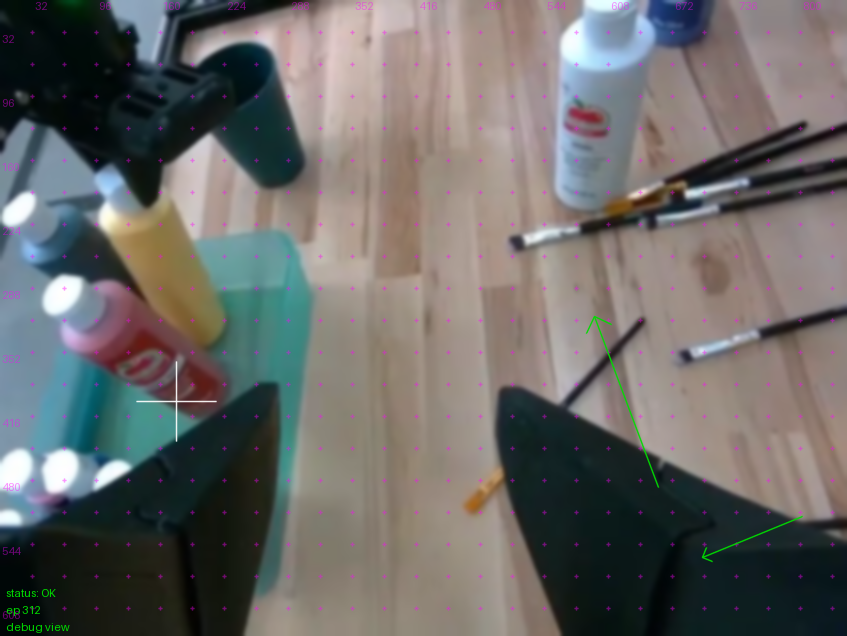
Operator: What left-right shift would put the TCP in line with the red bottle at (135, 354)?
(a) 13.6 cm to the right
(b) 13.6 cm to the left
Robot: b
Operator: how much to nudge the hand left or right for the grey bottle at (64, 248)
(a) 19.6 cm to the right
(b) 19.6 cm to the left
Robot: b
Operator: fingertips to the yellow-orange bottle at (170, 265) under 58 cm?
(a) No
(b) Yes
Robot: b
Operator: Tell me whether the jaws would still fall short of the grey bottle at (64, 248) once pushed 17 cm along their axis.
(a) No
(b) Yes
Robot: b
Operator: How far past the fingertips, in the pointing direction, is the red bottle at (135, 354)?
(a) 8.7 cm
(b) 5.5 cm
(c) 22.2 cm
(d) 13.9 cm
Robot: c
